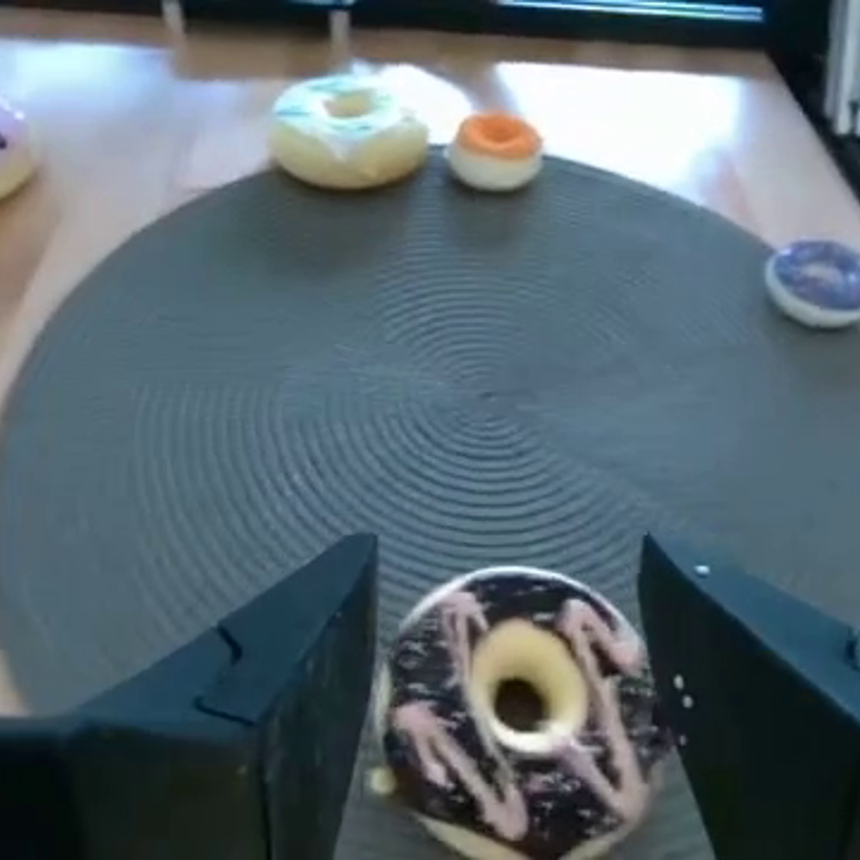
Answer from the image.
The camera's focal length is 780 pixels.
To grasp the white donut, the gripper must open about 3.2 inches.
